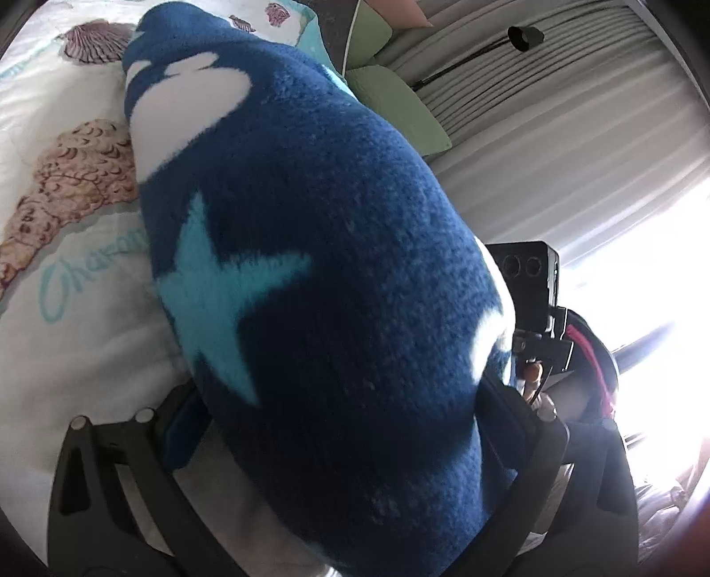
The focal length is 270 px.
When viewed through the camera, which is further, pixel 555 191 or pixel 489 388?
pixel 555 191

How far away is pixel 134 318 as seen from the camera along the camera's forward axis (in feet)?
0.27

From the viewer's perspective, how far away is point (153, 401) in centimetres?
7.5

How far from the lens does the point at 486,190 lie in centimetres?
98.2

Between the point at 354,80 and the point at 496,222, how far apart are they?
0.83 m

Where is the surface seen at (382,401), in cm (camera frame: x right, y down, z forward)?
(1.0, 3.2, 6.9)

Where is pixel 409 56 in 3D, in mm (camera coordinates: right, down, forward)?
(310, -1093, 942)

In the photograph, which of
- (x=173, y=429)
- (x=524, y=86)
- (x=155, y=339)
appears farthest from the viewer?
(x=524, y=86)

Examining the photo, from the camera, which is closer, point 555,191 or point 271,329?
point 271,329

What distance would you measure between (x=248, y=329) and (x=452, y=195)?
118.3 centimetres

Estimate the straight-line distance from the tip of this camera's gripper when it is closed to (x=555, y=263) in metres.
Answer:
0.22

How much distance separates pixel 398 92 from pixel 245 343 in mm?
1142

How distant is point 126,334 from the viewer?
0.250 feet

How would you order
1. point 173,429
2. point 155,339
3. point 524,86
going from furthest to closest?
point 524,86
point 155,339
point 173,429

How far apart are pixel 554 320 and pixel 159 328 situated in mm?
288

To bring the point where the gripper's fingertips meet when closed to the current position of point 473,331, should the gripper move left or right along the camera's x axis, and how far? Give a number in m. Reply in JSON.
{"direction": "right", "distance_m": 0.041}

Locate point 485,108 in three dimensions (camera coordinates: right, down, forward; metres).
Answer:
(0.593, -0.746, 0.867)

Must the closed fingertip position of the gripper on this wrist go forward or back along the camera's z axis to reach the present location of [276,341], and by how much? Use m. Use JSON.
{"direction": "back", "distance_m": 0.062}

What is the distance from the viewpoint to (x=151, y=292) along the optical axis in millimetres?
91

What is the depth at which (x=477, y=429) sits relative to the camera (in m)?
0.08

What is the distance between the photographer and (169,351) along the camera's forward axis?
89 mm

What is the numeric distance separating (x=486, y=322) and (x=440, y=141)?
3.352ft

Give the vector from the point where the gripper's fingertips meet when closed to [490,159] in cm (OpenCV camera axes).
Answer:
(59.9, -55.3, 79.9)

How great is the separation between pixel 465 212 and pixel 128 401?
1209 millimetres

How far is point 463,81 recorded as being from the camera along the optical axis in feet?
2.87

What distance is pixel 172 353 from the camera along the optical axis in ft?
0.29
